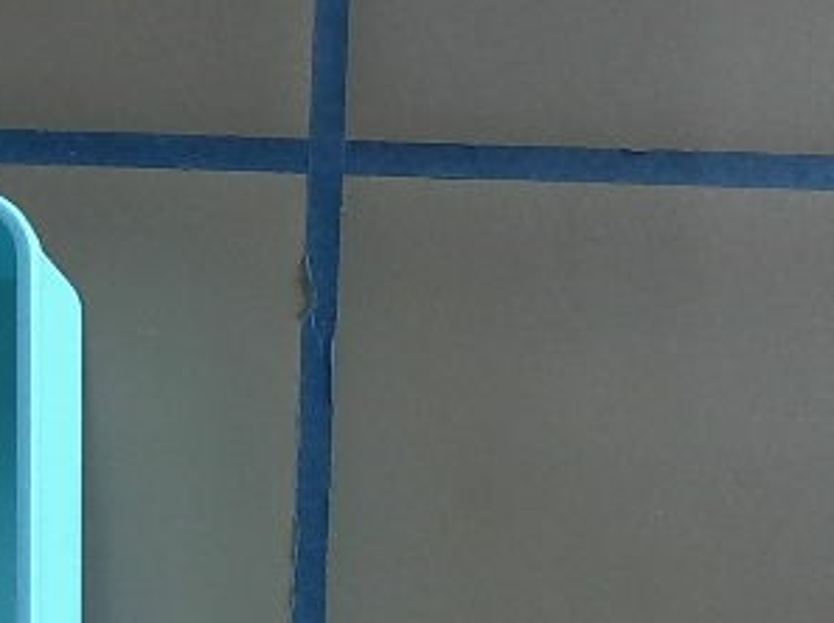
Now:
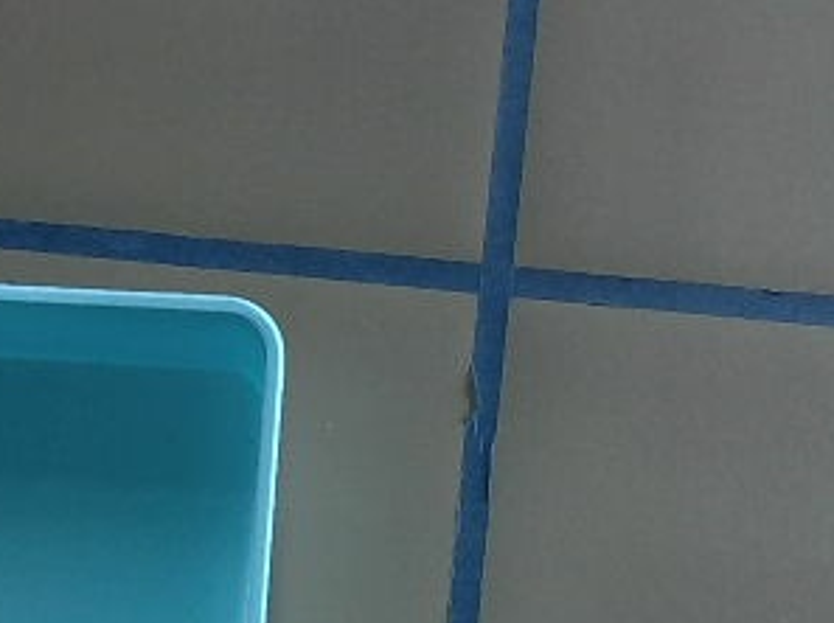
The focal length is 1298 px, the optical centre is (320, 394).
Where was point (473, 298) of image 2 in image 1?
[301, 179]
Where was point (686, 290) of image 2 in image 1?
[538, 155]
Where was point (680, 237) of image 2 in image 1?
[529, 95]
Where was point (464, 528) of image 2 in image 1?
[307, 435]
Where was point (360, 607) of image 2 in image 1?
[198, 529]
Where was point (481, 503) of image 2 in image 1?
[324, 406]
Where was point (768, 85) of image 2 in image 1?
out of view
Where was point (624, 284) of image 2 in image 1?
[469, 153]
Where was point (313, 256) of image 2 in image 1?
[120, 143]
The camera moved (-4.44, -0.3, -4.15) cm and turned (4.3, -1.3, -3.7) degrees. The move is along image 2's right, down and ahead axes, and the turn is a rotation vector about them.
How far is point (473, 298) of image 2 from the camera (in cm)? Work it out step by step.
In image 1: (301, 179)
Lens distortion: small
With the camera's turn undone = (301, 179) rotated by (-4.3, 1.3, 3.7) degrees = (341, 278)
Parallax in x = 341 - 473 = -132 px
Pixels from centre = 341 - 320 = 21 px
Depth = (focal length * move right - pixels from centre * move ahead) / parallax = (1298 * (-4.44) - 21 * (-4.15)) / (-132) = (-5763.12 - (-87.15)) / (-132) = -5675.97 / (-132) = 43.0 cm
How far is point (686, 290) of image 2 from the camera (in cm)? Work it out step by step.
In image 1: (538, 155)
Lens distortion: small
With the camera's turn undone = (538, 155) rotated by (-4.3, 1.3, 3.7) degrees = (578, 269)
Parallax in x = 578 - 686 = -108 px
Pixels from centre = 578 - 320 = 258 px
Depth = (focal length * move right - pixels from centre * move ahead) / parallax = (1298 * (-4.44) - 258 * (-4.15)) / (-108) = (-5763.12 - (-1070.7)) / (-108) = -4692.42 / (-108) = 43.4 cm
